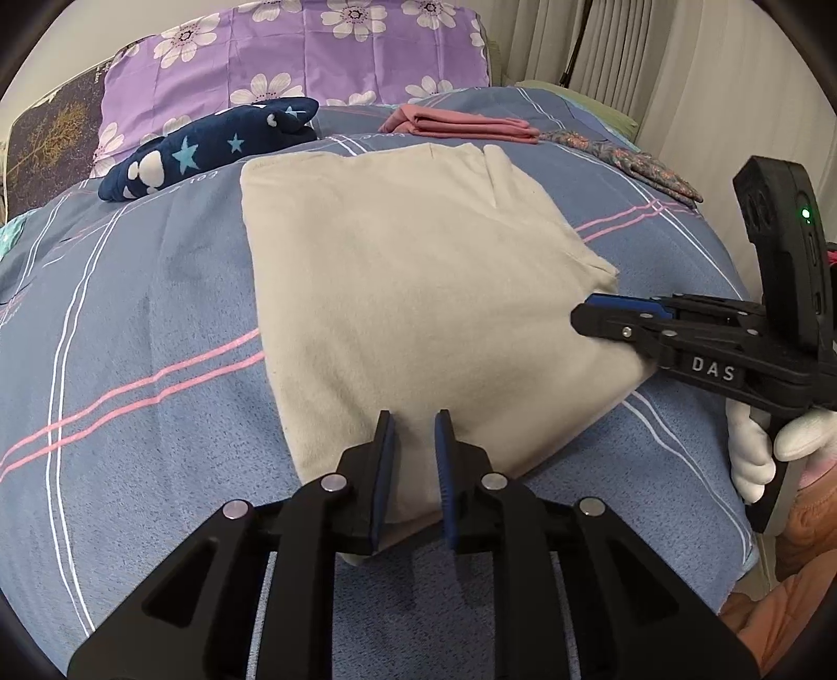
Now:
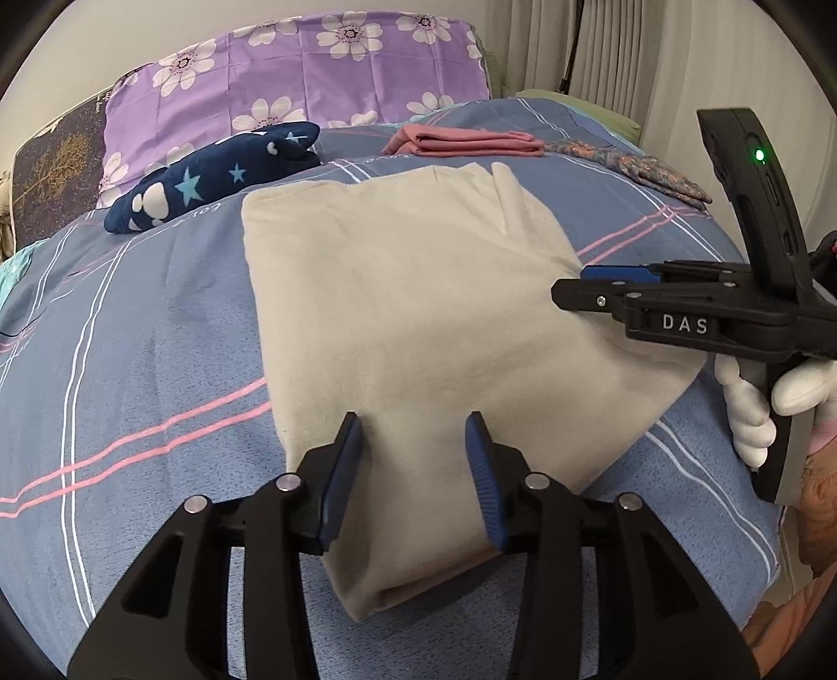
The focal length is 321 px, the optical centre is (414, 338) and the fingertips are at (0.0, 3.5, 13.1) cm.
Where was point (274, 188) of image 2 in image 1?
[272, 157]
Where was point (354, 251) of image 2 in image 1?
[348, 216]
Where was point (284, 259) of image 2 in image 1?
[280, 221]
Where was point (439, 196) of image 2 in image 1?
[432, 171]
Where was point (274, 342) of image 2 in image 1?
[270, 293]
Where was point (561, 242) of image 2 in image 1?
[549, 217]
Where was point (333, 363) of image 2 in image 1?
[326, 312]
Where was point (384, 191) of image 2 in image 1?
[379, 164]
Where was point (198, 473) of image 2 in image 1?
[187, 421]
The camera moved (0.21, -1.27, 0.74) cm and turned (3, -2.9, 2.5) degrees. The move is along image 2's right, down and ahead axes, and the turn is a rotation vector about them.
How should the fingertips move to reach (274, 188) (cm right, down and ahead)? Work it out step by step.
Same point in image 1: (272, 157)
Lens distortion: too large to triangulate
Estimated depth ≈ 25.0 cm
Right of the camera ≈ -12.8 cm
Down from the camera ≈ -13.7 cm
Offset = (right, down, depth) - fingertips = (-12.8, -13.7, 25.0) - (0.0, 3.5, 13.1) = (-12.8, -17.2, 11.9) cm
If I closed now, would that point be between the fingertips? no
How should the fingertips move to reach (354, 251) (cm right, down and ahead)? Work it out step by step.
Same point in image 1: (348, 216)
Lens distortion: too large to triangulate
Estimated depth ≈ 18.6 cm
Right of the camera ≈ -3.6 cm
Down from the camera ≈ -5.3 cm
Offset = (right, down, depth) - fingertips = (-3.6, -5.3, 18.6) - (0.0, 3.5, 13.1) = (-3.6, -8.8, 5.5) cm
If I closed now, would that point be between the fingertips? no
